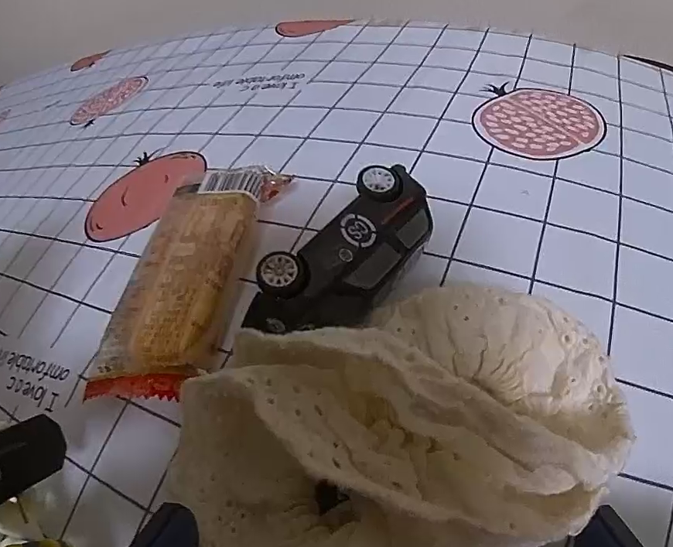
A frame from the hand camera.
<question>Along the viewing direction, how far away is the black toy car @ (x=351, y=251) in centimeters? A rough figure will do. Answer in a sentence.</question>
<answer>In camera coordinates, the black toy car @ (x=351, y=251) has a depth of 14 centimeters.</answer>
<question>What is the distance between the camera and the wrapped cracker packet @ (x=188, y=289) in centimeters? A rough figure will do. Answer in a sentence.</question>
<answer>In camera coordinates, the wrapped cracker packet @ (x=188, y=289) has a depth of 15 centimeters.</answer>
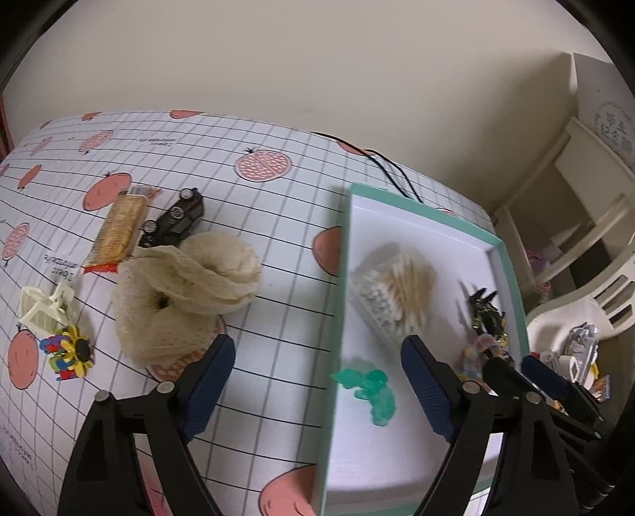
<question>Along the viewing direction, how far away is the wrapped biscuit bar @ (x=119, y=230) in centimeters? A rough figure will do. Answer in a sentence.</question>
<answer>In camera coordinates, the wrapped biscuit bar @ (x=119, y=230) has a depth of 15 centimeters.</answer>
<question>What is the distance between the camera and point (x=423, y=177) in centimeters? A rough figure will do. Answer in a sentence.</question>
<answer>In camera coordinates, point (x=423, y=177) has a depth of 34 centimeters.</answer>
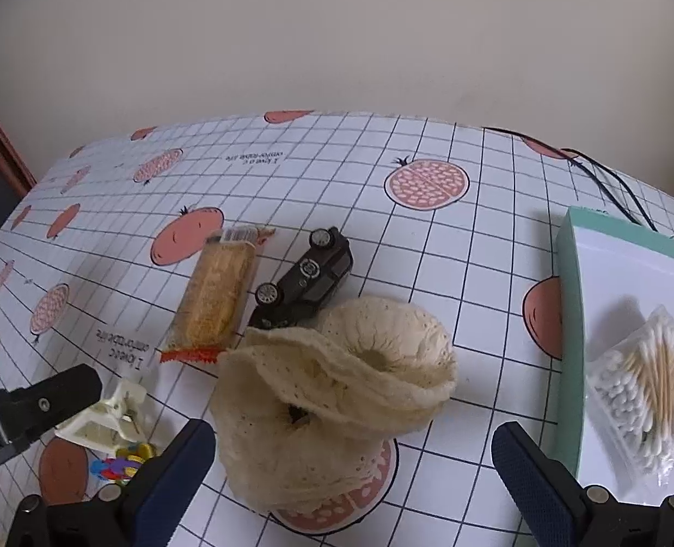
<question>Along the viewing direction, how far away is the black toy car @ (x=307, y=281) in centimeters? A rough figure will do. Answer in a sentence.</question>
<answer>In camera coordinates, the black toy car @ (x=307, y=281) has a depth of 17 centimeters.</answer>
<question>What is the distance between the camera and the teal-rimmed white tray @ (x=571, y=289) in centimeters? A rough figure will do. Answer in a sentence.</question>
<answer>In camera coordinates, the teal-rimmed white tray @ (x=571, y=289) has a depth of 15 centimeters.</answer>
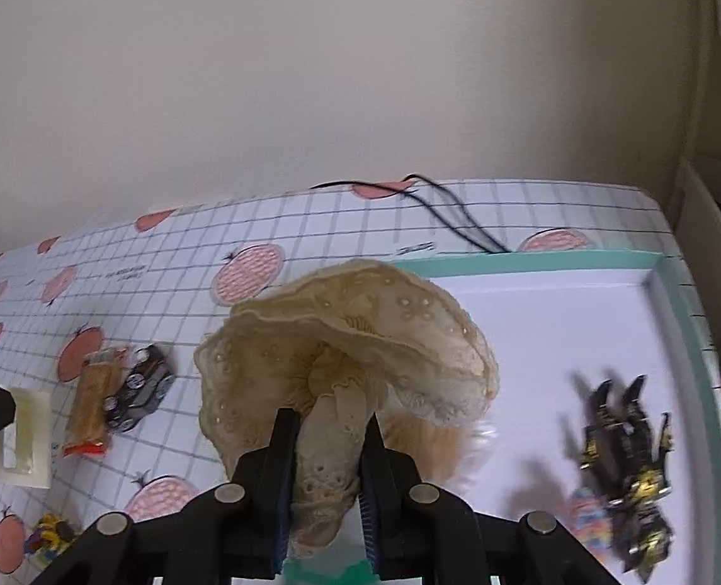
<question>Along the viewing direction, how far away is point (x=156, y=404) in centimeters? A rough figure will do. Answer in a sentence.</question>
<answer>In camera coordinates, point (x=156, y=404) has a depth of 25 centimeters.</answer>
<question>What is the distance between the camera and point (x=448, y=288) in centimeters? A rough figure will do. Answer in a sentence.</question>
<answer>In camera coordinates, point (x=448, y=288) has a depth of 26 centimeters.</answer>
